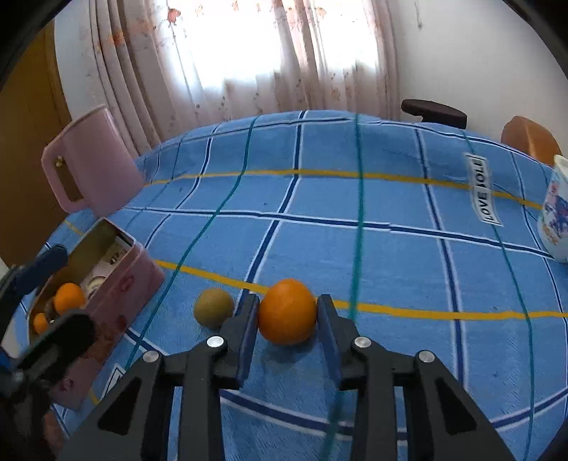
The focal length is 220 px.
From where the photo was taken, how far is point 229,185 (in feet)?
0.901

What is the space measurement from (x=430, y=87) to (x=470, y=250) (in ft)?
7.648

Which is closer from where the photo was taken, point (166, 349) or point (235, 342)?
point (235, 342)

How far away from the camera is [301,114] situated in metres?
0.268

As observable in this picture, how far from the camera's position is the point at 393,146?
21.2 centimetres

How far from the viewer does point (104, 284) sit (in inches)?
4.97

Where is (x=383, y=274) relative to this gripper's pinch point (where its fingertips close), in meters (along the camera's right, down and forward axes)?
(0.069, -0.015, 0.016)

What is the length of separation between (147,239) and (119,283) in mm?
108

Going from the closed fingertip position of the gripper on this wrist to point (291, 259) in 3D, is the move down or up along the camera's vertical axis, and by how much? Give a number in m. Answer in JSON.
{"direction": "up", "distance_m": 0.025}

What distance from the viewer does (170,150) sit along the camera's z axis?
354mm

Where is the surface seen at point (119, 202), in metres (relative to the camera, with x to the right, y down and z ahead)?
(-0.328, -0.083, 0.332)

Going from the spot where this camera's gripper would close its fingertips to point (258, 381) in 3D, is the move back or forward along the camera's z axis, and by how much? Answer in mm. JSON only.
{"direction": "back", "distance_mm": 19}

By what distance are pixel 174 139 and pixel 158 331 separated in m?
0.386

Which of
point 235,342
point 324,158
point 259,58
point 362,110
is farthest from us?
point 362,110

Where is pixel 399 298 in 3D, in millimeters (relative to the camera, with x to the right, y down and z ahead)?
(77, 36, 130)

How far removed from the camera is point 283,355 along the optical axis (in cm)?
12.0

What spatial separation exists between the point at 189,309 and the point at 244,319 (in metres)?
0.084

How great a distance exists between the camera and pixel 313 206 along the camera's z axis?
0.212 meters

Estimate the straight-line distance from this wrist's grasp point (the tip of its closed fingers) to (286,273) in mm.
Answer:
36

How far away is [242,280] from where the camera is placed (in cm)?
16.5

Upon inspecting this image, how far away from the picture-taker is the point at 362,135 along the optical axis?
0.226 meters

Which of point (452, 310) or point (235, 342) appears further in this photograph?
point (452, 310)

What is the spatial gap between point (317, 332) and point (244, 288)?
0.064 meters

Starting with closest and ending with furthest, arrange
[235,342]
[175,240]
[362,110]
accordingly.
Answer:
[235,342] → [175,240] → [362,110]

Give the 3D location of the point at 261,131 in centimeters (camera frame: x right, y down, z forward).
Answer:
(-3.6, -16.3, 28.2)

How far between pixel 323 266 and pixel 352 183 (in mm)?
114
